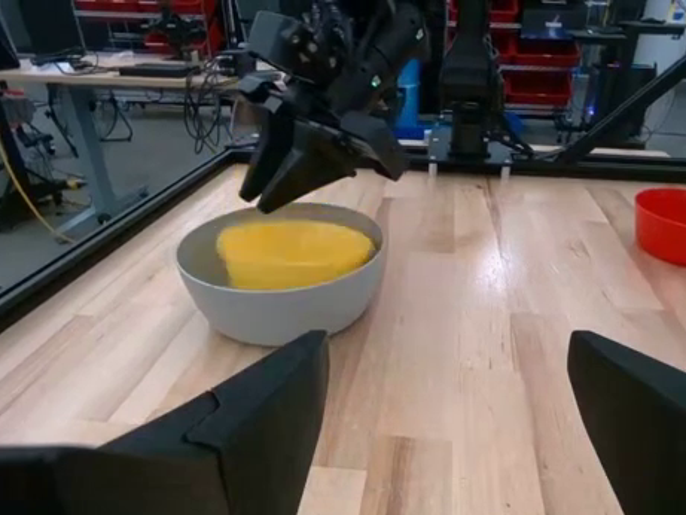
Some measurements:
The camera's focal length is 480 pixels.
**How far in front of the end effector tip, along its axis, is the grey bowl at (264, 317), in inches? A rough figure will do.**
8

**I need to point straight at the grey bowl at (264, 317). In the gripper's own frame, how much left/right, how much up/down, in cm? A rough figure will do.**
left: 11 / down: 8

